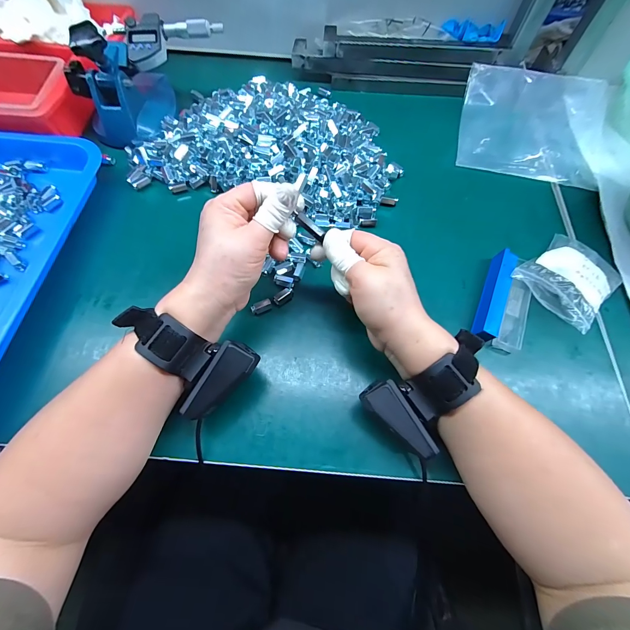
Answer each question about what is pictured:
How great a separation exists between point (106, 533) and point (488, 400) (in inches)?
24.71

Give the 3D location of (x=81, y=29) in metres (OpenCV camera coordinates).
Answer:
(-0.254, -0.310, 0.340)

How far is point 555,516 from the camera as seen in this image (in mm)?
211

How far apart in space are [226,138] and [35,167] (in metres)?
0.247

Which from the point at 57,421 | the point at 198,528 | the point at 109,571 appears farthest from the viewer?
the point at 109,571

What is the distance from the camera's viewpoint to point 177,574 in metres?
0.406

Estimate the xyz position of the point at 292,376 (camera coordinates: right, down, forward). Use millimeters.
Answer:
(-22, 60, 303)

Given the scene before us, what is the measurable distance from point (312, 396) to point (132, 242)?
28.1cm

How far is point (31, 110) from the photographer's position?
372mm

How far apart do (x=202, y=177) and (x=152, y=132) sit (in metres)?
0.108

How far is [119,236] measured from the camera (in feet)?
1.232

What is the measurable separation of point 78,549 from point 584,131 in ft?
2.430

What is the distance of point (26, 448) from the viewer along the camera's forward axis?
0.694 feet

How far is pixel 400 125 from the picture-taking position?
473 mm

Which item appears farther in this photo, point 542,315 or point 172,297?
point 542,315

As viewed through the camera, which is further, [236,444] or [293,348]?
[293,348]

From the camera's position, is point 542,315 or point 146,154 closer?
point 542,315

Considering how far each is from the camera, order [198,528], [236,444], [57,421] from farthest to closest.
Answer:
[198,528]
[236,444]
[57,421]

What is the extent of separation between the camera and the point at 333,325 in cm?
32.6

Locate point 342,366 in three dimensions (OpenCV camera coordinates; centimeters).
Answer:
(2.7, 5.1, 30.9)

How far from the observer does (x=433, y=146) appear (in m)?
0.451

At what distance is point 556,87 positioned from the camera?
452 mm

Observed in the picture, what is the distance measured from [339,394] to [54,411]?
0.220 m
